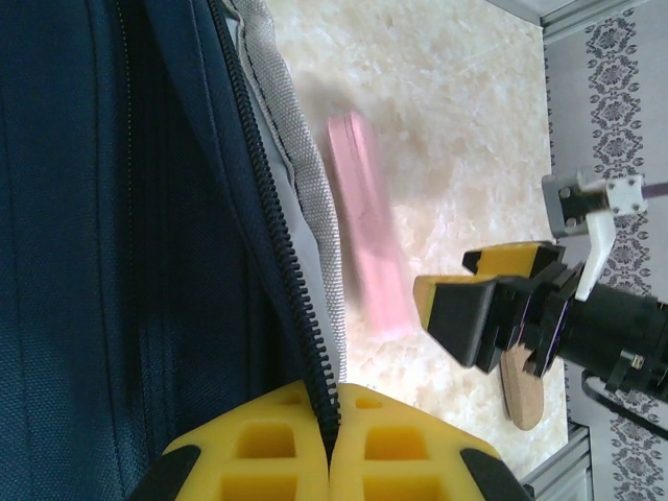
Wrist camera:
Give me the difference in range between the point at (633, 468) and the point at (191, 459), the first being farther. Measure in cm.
62.8 centimeters
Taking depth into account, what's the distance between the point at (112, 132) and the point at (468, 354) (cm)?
23.0 centimeters
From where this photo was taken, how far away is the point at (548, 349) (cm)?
24.7 centimeters
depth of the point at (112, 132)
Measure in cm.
12.4 centimeters
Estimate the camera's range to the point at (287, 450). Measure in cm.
7.3 centimeters
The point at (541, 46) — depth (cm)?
68.2 centimeters
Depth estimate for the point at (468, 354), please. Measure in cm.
26.1 centimeters
